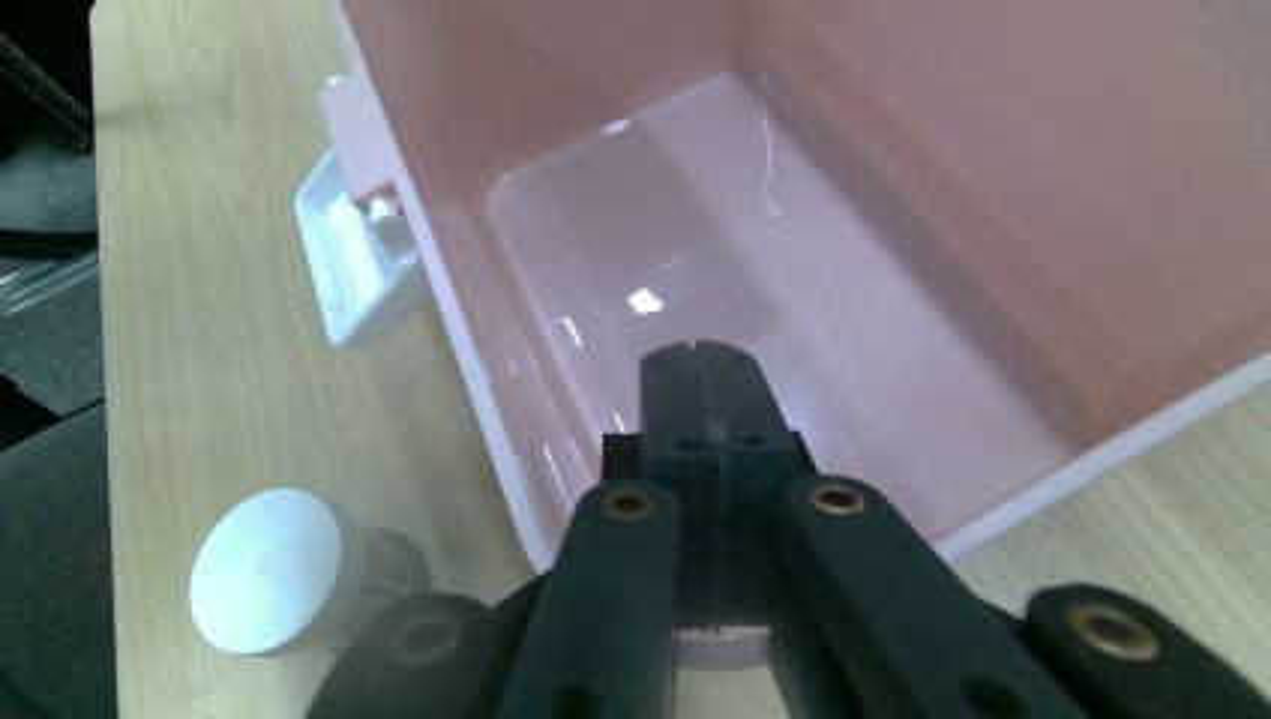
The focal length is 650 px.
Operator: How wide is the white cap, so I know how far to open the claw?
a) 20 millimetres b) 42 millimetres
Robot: b
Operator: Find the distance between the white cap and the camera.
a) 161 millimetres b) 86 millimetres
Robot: a
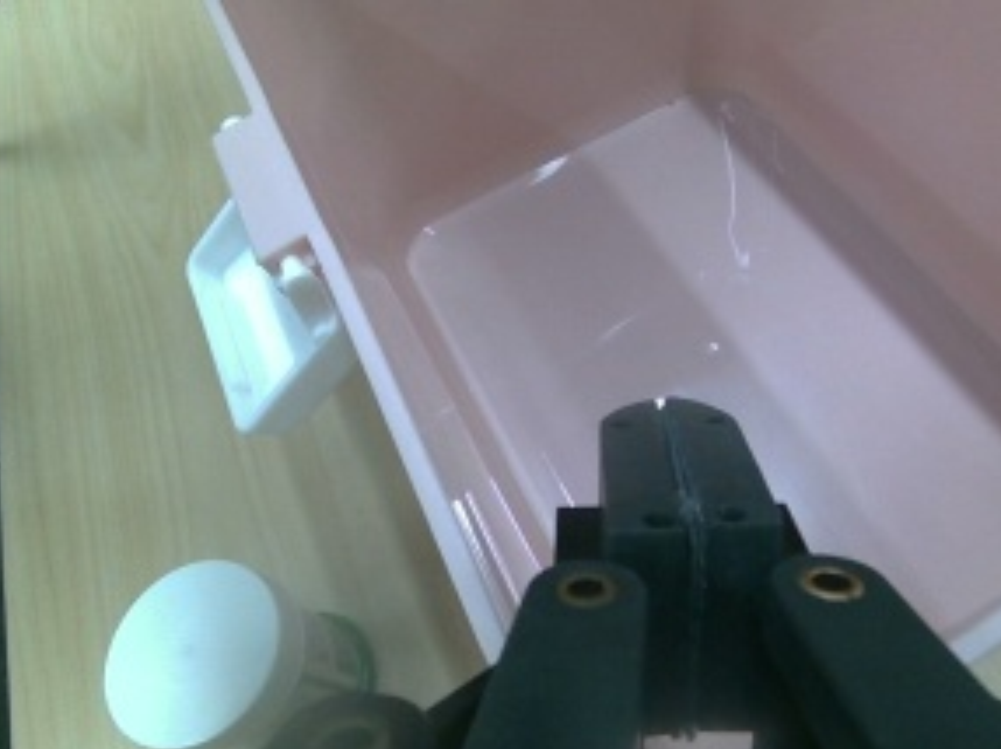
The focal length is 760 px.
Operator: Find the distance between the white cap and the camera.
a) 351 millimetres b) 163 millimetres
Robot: b
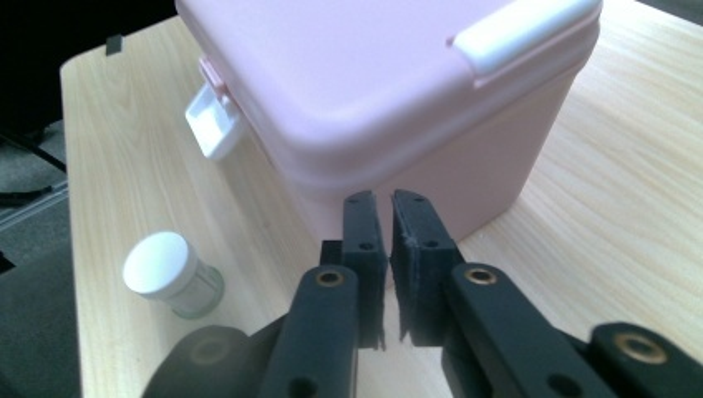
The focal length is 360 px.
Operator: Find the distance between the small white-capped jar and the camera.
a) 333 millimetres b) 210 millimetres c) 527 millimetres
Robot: b
